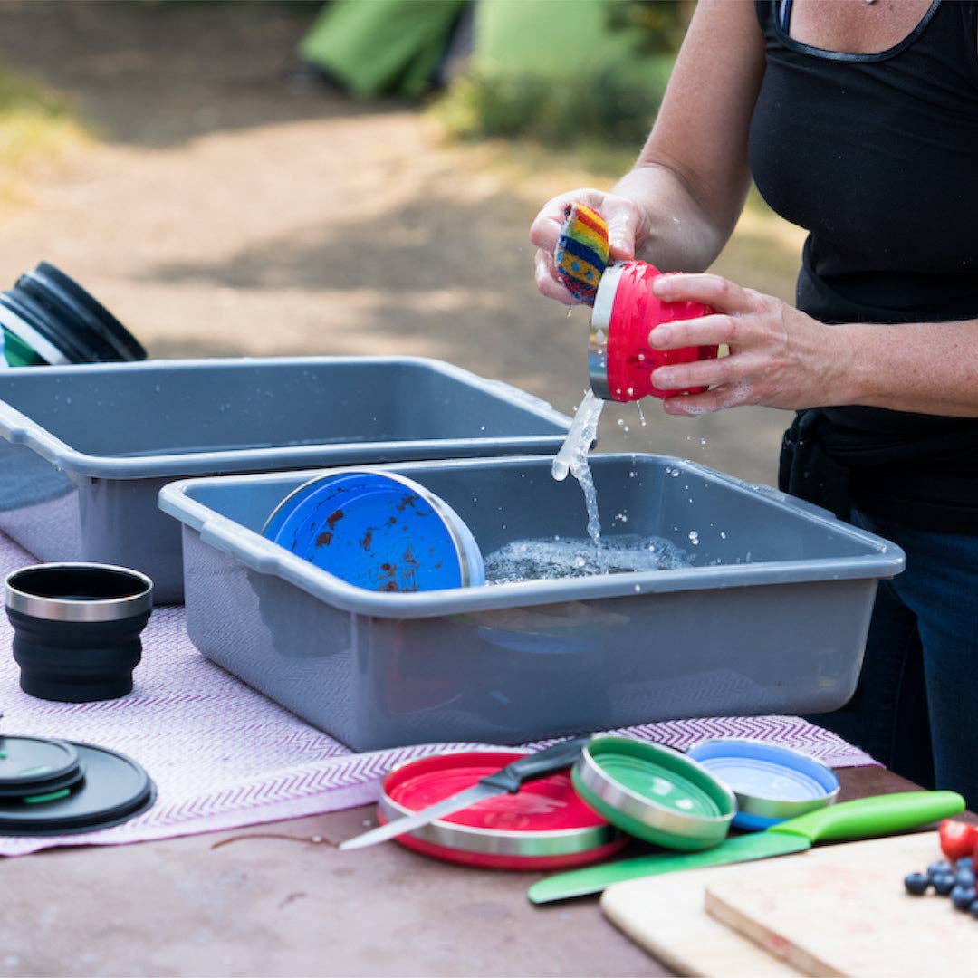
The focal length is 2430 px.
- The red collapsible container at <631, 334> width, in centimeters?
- 9.1 cm.
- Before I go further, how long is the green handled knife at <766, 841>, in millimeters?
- 265 mm.
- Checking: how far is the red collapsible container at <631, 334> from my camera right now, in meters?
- 1.582 m.
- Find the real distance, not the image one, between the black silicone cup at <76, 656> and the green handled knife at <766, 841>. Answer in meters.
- 0.491 m.
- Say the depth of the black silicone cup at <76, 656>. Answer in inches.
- 64.3 in.
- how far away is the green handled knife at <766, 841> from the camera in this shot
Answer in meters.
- 1.444 m.
